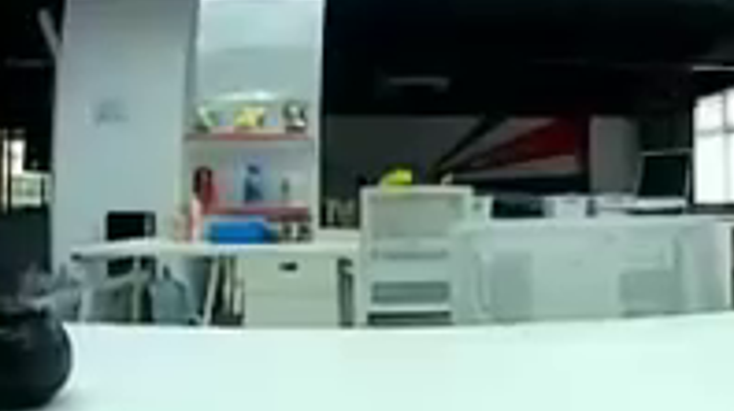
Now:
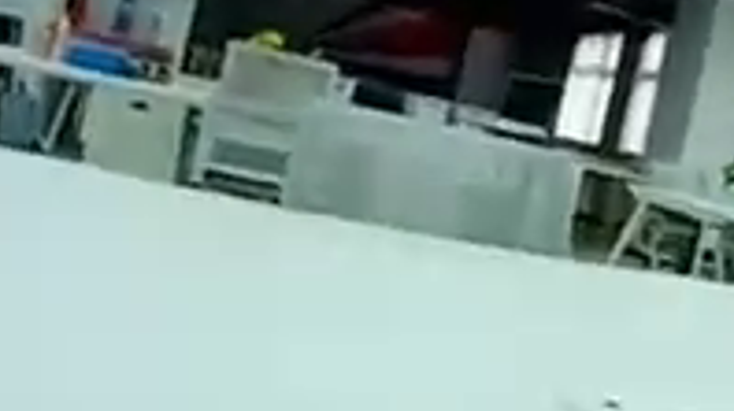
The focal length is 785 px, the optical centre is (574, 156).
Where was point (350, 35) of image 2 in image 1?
[475, 155]
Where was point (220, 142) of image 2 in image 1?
[378, 285]
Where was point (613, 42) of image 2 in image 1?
[728, 98]
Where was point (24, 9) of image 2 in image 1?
[152, 201]
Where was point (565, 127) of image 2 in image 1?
[704, 192]
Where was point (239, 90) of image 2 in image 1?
[382, 232]
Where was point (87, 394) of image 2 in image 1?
out of view
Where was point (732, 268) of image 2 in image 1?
out of view
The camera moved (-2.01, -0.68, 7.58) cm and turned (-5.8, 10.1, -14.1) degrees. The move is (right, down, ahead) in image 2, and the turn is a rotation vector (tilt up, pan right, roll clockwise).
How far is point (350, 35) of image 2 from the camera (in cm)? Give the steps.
Same point in image 1: (475, 155)
Lens distortion: too large to triangulate
Estimated depth ≈ 505.6 cm
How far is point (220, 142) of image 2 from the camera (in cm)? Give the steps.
Same point in image 1: (378, 285)
Lens distortion: too large to triangulate
Estimated depth ≈ 276.3 cm
